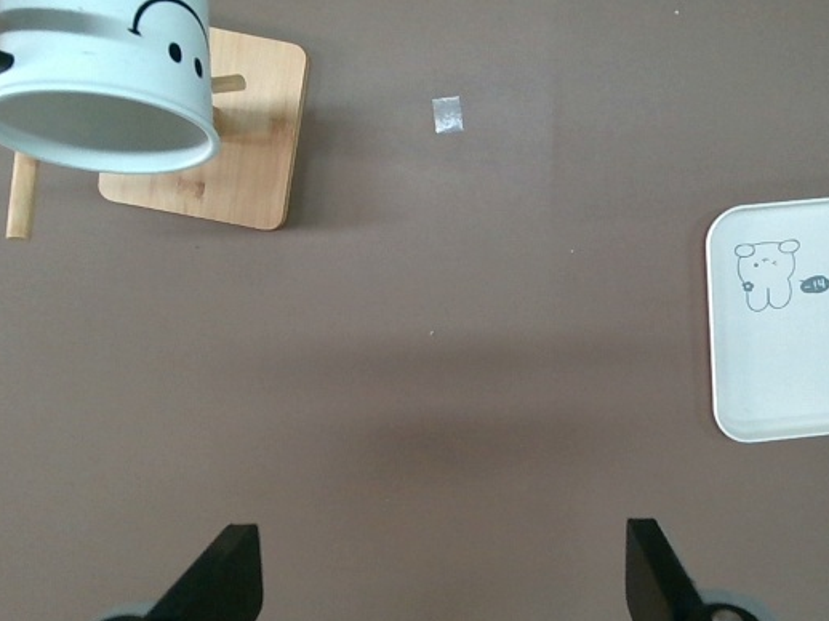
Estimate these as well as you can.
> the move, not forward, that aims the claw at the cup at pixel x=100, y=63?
left by 14 cm and up by 15 cm
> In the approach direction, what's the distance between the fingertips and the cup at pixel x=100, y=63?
9 cm
